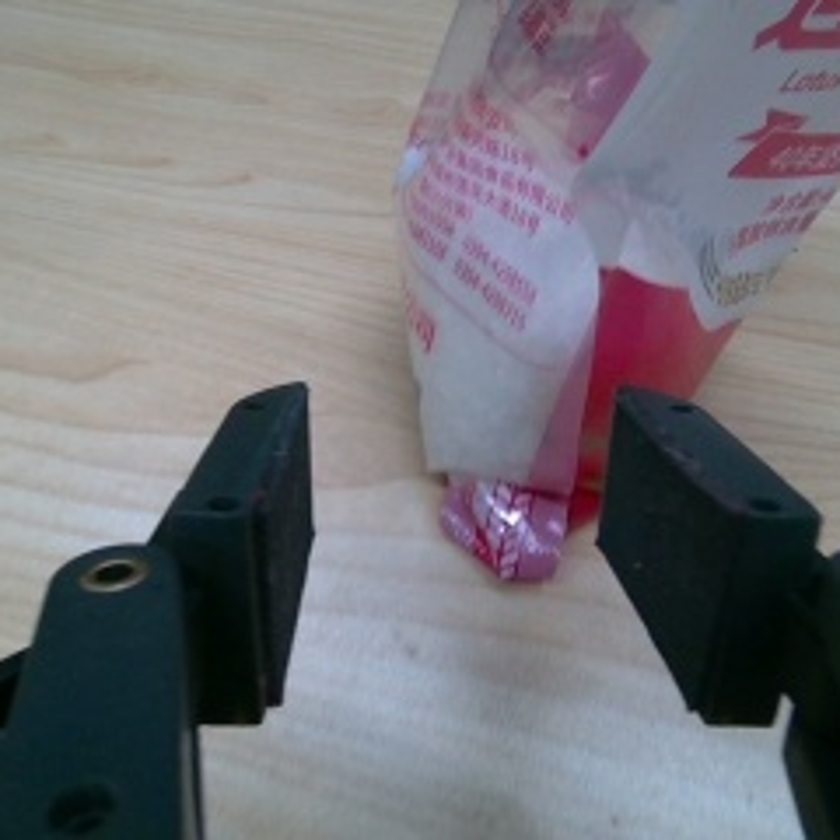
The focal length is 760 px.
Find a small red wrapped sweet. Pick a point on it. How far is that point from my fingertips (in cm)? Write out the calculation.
Where the fingertips would meet: pixel (458, 464), depth ≈ 11.2 cm
Small red wrapped sweet: pixel (505, 526), depth ≈ 15.8 cm
Forward = object depth - fingertip depth = 15.8 - 11.2 = 4.6 cm
Right of the fingertips ≈ 1.4 cm
Down from the fingertips ≈ 1.6 cm
Straight-line distance = √(forward² + right² + down²) = √(4.6² + 1.4² + 1.6²) = 5.1 cm
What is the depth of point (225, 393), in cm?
19.6
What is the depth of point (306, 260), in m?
0.236
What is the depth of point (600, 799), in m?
0.131
